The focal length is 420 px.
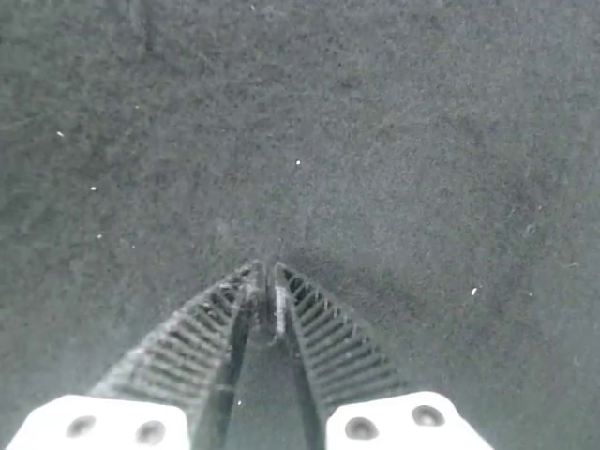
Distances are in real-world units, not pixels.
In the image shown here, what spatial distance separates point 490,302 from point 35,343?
6.00 inches

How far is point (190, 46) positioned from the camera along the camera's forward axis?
0.15 m

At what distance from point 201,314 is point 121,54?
98 mm

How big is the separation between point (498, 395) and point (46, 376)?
0.495 feet

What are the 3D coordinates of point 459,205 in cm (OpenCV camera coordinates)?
(5.5, -0.7, 15.6)

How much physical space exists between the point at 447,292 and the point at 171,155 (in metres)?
0.11

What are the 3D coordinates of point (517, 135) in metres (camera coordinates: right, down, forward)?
(0.078, -0.034, 0.160)

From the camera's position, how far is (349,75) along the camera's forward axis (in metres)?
0.15

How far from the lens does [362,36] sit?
0.506 feet

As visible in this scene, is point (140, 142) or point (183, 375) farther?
point (140, 142)

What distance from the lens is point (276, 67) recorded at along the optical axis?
15.0 cm

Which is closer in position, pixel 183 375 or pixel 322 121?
pixel 183 375

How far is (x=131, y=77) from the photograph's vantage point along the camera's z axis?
14.7cm

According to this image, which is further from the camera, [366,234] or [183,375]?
[366,234]

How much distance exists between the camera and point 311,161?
15.0 centimetres

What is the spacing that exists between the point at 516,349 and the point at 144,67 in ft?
0.54

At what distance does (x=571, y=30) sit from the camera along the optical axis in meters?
0.16

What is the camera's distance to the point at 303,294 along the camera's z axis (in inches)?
4.65

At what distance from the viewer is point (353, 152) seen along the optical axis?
0.15 metres

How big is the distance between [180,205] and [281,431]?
0.269 ft

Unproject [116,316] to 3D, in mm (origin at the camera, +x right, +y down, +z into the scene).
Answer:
(-62, 29, 137)
